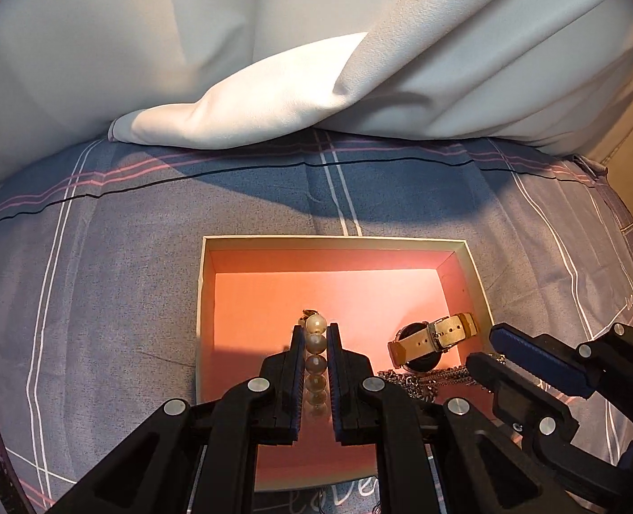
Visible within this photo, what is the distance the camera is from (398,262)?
21.9 centimetres

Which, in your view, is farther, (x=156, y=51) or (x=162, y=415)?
(x=156, y=51)

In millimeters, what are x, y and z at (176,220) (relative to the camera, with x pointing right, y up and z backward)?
(-123, 32, -219)

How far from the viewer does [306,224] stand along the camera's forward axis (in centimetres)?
23.6

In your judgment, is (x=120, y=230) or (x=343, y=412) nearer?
(x=343, y=412)

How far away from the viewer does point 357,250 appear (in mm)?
194

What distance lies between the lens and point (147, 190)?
23.3cm

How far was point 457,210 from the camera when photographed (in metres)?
0.27

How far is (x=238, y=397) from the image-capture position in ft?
0.23

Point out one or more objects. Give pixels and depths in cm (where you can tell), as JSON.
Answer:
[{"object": "watch", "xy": [434, 341], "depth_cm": 15.3}, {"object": "pink-lined box", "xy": [335, 240], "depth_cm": 18.1}, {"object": "chains", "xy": [420, 379]}, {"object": "blue plaid cloth", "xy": [93, 296], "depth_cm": 17.5}, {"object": "pearl strand", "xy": [316, 363]}]

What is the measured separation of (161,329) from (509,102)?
37.9cm

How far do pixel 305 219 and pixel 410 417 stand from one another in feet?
0.64

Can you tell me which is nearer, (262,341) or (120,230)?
(262,341)

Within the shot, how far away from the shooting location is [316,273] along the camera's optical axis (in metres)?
0.21

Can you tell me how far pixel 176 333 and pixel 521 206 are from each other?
42.1 cm

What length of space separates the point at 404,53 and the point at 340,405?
150 mm

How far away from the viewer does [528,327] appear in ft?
0.70

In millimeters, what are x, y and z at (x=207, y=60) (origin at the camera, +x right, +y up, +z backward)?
(-115, 207, -217)
